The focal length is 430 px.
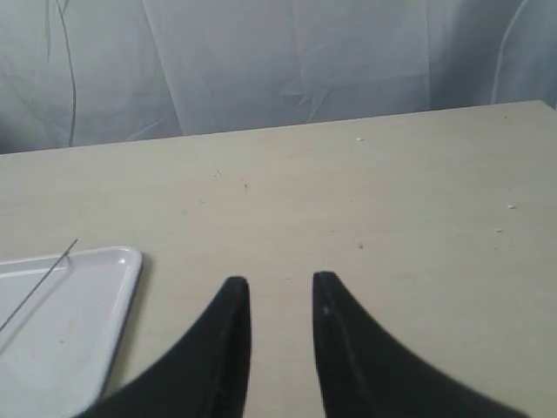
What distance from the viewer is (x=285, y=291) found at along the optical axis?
37.6 centimetres

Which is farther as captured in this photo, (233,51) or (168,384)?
(233,51)

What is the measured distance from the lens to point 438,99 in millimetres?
781

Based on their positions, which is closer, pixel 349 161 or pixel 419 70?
pixel 349 161

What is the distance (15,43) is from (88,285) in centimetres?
56.6

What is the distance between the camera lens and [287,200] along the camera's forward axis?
49.9 centimetres

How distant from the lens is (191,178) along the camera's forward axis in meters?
0.573

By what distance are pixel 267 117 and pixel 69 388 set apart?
58.9 centimetres

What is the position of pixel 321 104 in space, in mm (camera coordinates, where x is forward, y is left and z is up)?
(795, -82, 161)

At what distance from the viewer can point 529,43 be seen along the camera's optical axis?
0.719 meters

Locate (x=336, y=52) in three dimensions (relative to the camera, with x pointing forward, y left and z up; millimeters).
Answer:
(741, -101, 238)

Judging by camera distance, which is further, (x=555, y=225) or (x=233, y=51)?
(x=233, y=51)

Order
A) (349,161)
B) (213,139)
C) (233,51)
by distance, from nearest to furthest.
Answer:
(349,161)
(213,139)
(233,51)

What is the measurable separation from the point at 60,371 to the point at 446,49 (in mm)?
710

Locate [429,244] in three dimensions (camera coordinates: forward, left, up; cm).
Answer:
(40.5, -14.3, -5.0)

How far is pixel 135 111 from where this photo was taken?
0.828m

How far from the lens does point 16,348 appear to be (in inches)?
14.07

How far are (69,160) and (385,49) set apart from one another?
54.6 centimetres

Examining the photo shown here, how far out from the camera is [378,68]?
75.4cm

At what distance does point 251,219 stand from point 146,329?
0.163m

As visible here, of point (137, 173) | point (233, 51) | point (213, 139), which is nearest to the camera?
point (137, 173)

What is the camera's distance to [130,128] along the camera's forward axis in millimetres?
848

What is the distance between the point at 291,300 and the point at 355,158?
25.8cm
